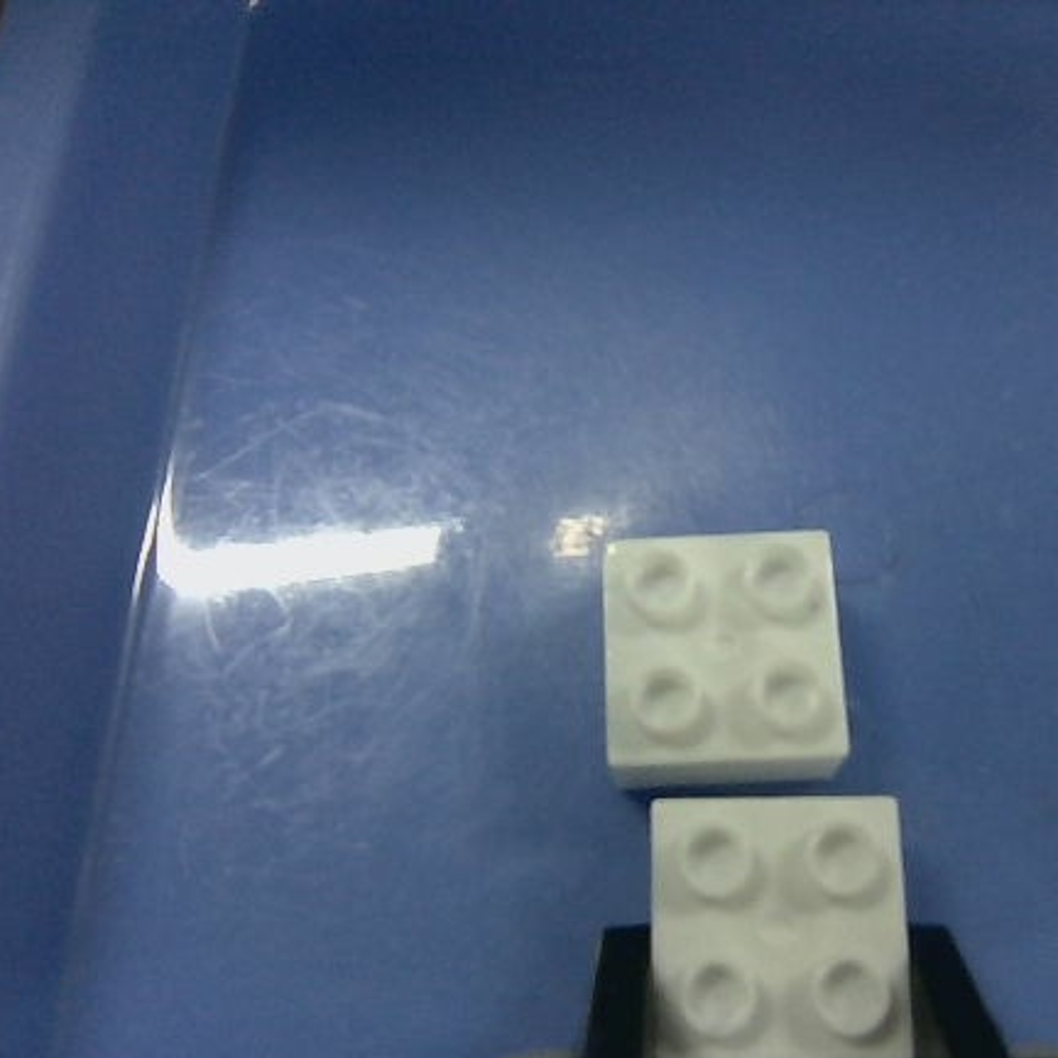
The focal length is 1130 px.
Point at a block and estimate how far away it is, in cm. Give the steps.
Position in the image: (780, 931)
Edges: (652, 932), (904, 929)
Size in pixels = √((904 - 652)² + (932 - 929)²) = 252 px
True size ≈ 3.2 cm
Distance from the camera = focal length · true size / size in pixels = 1130 · 3.2 / 252 = 14.3 cm
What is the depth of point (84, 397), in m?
0.171
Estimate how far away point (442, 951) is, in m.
0.157
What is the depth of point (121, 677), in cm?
17.0
